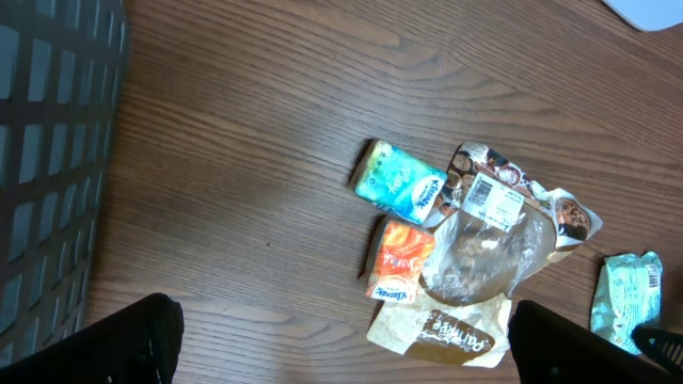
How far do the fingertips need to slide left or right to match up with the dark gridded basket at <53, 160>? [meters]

Left by 0.150m.

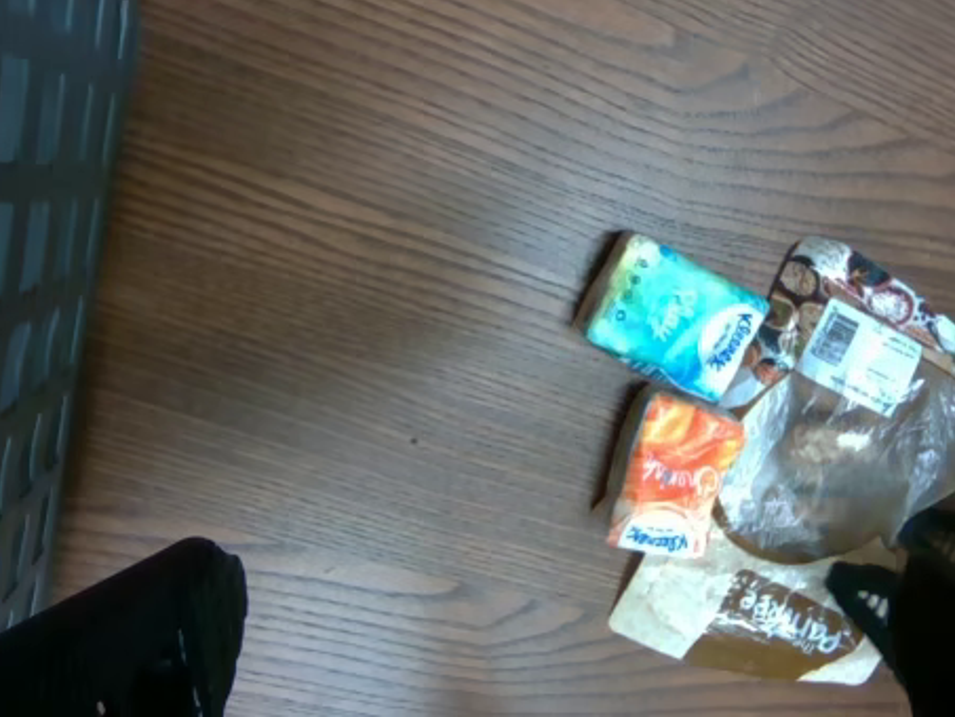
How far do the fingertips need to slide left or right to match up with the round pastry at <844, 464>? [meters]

Right by 0.143m.

